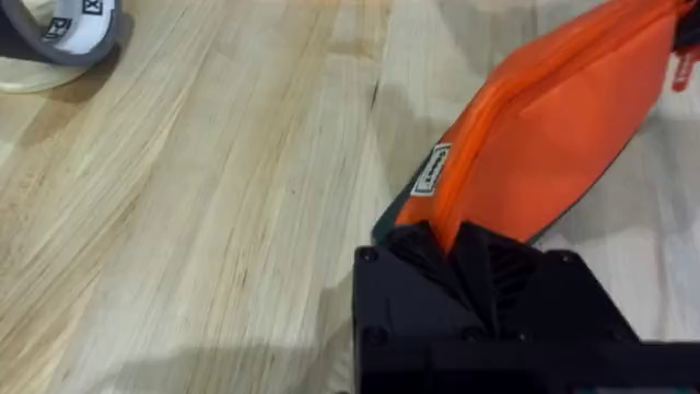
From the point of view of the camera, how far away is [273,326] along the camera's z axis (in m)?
0.235

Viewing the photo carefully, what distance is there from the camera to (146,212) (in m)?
0.256

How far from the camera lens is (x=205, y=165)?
0.275 m

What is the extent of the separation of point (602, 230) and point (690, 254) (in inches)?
2.58

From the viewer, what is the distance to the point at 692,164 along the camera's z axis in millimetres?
321

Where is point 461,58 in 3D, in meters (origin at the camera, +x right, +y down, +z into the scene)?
(0.099, -0.123, 0.344)

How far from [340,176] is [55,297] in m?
0.187

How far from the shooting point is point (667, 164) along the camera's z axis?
0.319 m

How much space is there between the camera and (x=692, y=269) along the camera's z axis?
0.921 feet

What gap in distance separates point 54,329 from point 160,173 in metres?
0.109

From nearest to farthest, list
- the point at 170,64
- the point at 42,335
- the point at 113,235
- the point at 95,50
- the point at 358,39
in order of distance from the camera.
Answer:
the point at 42,335 → the point at 113,235 → the point at 95,50 → the point at 170,64 → the point at 358,39

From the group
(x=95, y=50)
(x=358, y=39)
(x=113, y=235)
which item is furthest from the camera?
(x=358, y=39)

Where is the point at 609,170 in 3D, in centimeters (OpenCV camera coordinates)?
(20.5, -2.4, 31.1)

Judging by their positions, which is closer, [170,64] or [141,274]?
[141,274]

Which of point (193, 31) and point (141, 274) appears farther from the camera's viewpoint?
point (193, 31)

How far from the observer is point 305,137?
11.55 inches

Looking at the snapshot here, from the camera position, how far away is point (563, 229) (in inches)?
11.17

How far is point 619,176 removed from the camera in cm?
30.9

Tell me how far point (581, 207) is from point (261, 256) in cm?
23.2

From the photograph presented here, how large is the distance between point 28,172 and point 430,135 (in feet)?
0.910

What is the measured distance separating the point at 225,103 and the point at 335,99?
0.272ft

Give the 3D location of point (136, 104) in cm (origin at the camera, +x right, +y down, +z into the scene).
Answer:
(-15.3, -7.0, 29.0)

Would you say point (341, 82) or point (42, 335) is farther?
point (341, 82)
